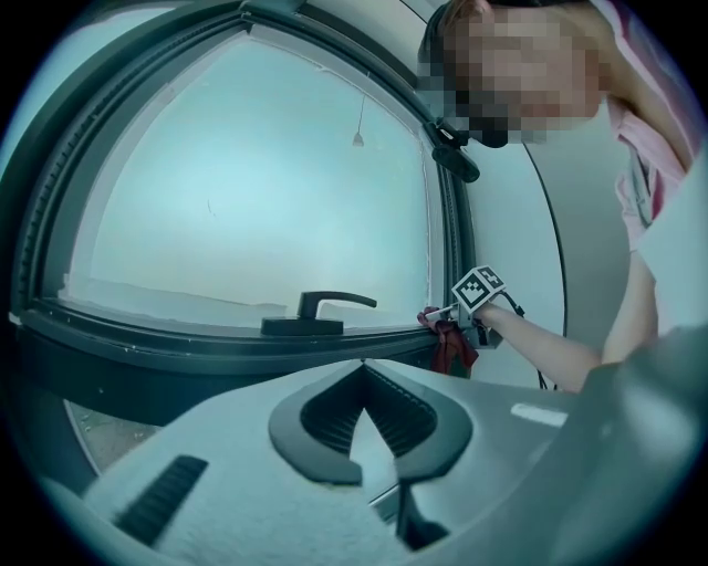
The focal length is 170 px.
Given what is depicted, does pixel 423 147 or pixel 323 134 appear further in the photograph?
pixel 423 147

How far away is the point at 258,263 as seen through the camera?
0.218m

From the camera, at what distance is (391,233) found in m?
0.391

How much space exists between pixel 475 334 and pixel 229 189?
50.9 centimetres

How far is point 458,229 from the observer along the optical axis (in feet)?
1.497

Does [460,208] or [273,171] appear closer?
[273,171]

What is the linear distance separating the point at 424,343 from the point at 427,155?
0.666m

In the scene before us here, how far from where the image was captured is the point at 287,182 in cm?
24.6

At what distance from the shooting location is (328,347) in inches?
8.23

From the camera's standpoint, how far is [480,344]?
291 mm

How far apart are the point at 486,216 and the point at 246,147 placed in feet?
2.134

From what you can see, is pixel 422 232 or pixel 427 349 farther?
pixel 422 232

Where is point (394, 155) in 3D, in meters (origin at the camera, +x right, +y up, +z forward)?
(0.113, 0.379, 0.429)

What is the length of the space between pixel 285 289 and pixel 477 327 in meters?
0.365

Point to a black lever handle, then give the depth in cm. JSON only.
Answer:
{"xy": [309, 305], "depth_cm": 22.7}

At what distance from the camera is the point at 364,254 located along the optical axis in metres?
0.337

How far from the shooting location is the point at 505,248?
40.1cm

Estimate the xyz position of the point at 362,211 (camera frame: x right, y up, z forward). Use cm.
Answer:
(1.2, 14.7, 34.0)
